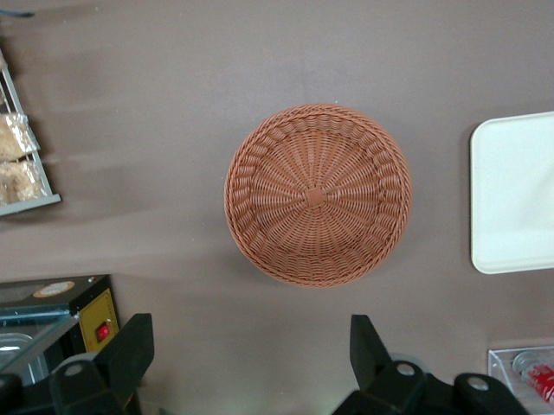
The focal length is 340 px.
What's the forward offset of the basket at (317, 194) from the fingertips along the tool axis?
411 millimetres.
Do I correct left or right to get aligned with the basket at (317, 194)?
Right.
